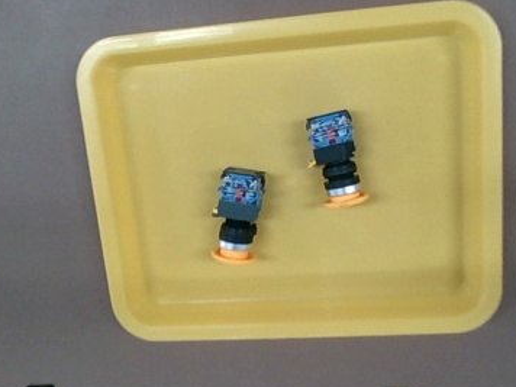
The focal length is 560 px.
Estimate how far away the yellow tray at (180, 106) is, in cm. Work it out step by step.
Actual size: about 33.5 cm
Edge pixels: (95, 192), (500, 163)
Size in pixels = sqrt((500 - 95)^2 + (192 - 163)^2) = 406 px
Depth = focal length * actual size / size in pixels = 560 * 33.5 / 406 = 46.2 cm
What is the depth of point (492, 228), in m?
0.451
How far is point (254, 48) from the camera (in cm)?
45.6
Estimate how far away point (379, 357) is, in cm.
50.8
